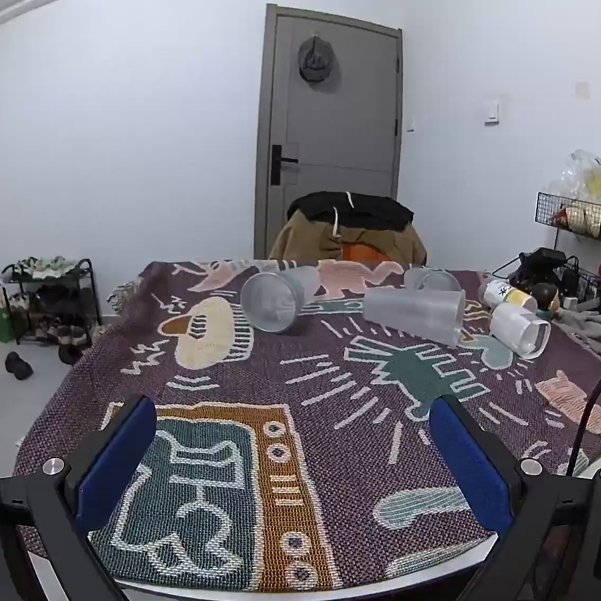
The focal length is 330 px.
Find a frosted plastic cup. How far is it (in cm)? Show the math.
Location: (275, 299)
Endpoints: (277, 271), (286, 329)
Apparent span = √((286 - 277)² + (329 - 271)²) = 59 px
Real span ≈ 8.1 cm
Distance from the camera = focal length · real span / apparent span = 330 · 8.1 / 59 = 45.3 cm
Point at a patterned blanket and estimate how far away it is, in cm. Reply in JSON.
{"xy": [292, 467], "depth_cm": 24.4}
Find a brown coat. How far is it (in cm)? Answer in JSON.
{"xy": [304, 240], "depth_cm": 122.8}
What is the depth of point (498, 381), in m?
0.353
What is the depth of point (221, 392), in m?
0.327
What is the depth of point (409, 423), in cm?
29.5
